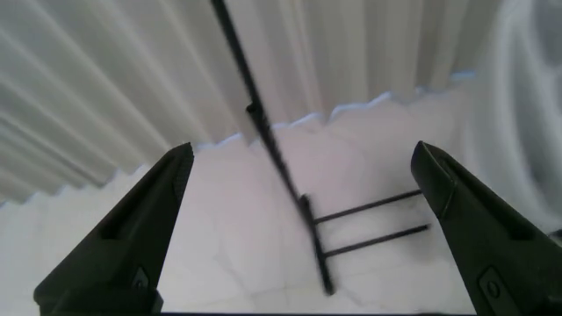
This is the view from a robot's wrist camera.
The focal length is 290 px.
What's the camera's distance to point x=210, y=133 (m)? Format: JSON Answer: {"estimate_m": 1.511}
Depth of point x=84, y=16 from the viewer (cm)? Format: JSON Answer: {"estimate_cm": 96.2}
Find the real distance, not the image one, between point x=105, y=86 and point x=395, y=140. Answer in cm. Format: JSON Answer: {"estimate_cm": 127.2}
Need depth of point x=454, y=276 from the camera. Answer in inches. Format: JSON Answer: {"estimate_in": 37.3}
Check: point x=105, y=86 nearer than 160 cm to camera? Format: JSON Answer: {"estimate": true}
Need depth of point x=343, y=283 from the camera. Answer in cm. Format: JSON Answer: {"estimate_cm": 102.1}
